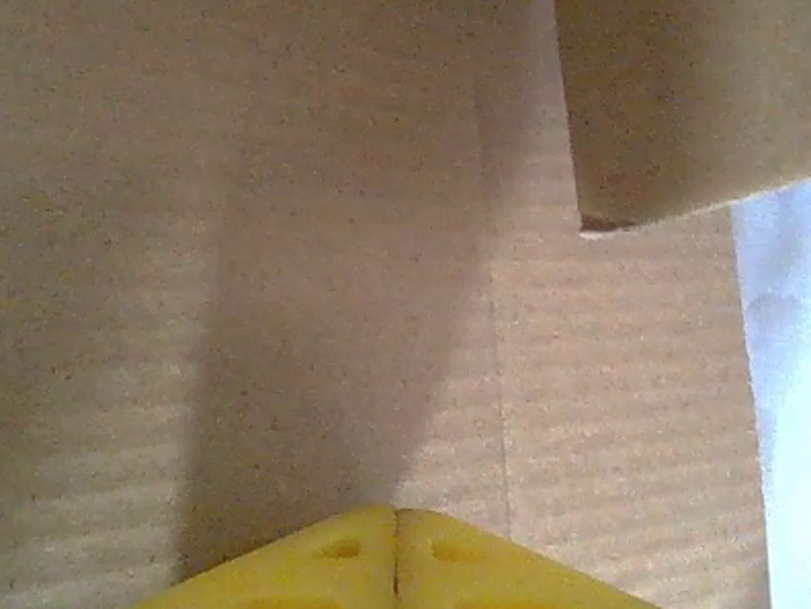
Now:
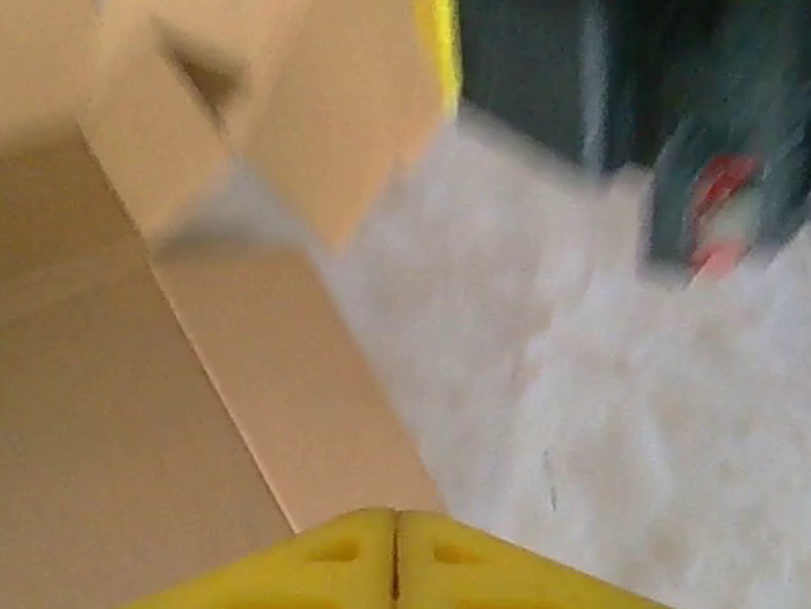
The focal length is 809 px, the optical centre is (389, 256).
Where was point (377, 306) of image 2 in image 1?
out of view
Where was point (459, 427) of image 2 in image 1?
[784, 220]
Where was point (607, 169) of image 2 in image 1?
moved
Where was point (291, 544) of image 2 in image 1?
on the gripper
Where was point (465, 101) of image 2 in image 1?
moved
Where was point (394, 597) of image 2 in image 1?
on the gripper
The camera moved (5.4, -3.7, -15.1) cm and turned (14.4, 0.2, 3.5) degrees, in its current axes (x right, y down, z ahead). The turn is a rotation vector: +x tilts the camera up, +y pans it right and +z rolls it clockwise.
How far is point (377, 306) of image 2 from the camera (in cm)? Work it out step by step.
Match in image 1: out of view, so can't triangulate
Depth ~ 31.5 cm
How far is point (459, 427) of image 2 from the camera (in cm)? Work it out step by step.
Match in image 1: (784, 220)
Lens distortion: small
Without the rotation = (784, 220) rotated by (-14.4, -0.2, -3.5) degrees = (790, 401)
Parallax in x = 790 - 459 = 331 px
Pixels from centre = 790 - 389 = 401 px
Depth = (focal length * move right - pixels from centre * move ahead) / parallax = (809 * 5.4 - 401 * (-15.1)) / 331 = (4368.6 - (-6055.1)) / 331 = 10423.7 / 331 = 31.5 cm
